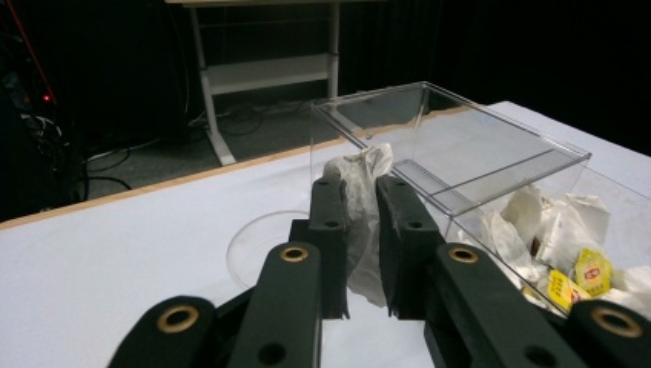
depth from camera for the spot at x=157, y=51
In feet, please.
4.3 ft
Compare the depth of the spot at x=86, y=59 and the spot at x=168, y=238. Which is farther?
The spot at x=86, y=59
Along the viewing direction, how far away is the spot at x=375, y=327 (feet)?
0.9 ft
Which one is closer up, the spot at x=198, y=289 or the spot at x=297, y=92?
The spot at x=198, y=289
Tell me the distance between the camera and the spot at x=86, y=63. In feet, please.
4.5 ft
